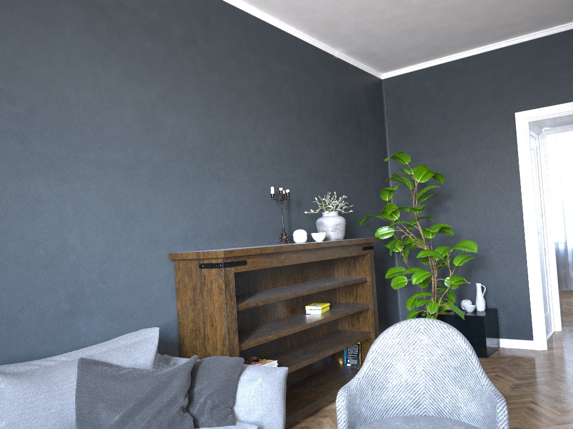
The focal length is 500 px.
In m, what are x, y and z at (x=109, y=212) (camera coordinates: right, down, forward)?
(-0.96, -0.05, 2.69)

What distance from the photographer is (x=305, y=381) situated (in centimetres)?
387

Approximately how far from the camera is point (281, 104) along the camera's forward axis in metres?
4.04

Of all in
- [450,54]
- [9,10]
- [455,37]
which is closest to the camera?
[9,10]

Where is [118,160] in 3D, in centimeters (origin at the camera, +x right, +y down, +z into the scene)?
(-93, -35, 276)

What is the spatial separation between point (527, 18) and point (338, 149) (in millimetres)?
1997

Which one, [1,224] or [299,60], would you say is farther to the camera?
[299,60]

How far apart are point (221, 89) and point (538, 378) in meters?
3.24

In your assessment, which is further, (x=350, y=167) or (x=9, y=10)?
(x=350, y=167)

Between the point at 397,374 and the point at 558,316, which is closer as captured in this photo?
the point at 397,374

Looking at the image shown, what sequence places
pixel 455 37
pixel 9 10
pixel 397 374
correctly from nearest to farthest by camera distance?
pixel 397 374, pixel 9 10, pixel 455 37

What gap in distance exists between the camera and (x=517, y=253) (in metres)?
4.82

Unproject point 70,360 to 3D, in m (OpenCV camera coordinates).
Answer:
(-0.94, 0.60, 2.16)

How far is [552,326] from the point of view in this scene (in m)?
5.40

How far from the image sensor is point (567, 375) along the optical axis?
3.86 m

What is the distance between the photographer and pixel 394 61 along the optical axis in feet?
17.1

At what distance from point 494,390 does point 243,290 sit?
1.90 metres

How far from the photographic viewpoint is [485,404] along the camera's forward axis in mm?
1933

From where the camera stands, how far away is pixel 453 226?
17.0 feet

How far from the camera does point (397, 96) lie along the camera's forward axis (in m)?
5.54

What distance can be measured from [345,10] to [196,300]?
2.61 metres

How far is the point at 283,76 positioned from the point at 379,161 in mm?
1778

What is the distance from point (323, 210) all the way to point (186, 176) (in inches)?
63.6
